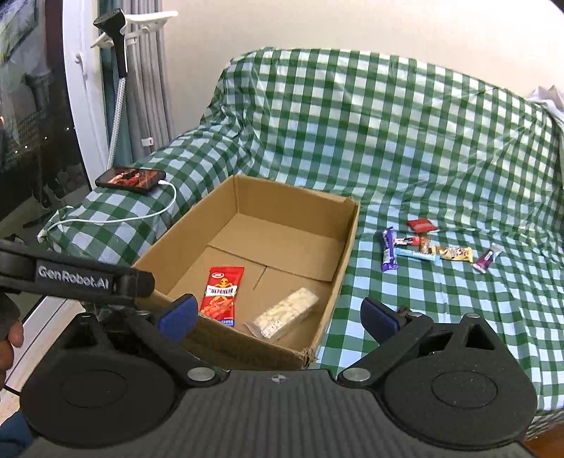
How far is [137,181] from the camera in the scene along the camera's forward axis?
0.47 m

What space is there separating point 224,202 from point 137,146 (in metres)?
0.60

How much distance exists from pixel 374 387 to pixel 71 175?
1569 millimetres

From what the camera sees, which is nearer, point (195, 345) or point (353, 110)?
point (195, 345)

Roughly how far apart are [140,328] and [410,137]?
79.7 cm

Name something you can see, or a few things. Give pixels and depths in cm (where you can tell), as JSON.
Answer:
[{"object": "clear nut bar", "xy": [282, 317]}, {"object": "red snack packet", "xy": [221, 294], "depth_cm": 42.5}, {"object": "checked cloth", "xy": [423, 141], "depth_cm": 65.8}]

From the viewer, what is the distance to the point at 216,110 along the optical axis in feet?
2.92

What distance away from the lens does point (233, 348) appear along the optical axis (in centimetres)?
30.0

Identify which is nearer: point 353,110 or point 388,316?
point 388,316

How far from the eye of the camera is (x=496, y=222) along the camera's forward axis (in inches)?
24.56

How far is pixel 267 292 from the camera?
1.470ft

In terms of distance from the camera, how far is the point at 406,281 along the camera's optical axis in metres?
0.50

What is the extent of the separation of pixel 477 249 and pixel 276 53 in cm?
82.7

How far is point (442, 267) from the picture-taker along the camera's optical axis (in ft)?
1.71

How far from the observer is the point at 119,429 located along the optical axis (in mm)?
33

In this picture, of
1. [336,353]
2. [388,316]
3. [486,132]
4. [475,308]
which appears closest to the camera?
[388,316]

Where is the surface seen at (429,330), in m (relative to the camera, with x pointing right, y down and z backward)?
(0.051, 0.032, -0.075)

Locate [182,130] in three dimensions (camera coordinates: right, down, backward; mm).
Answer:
(-456, -493, -1113)
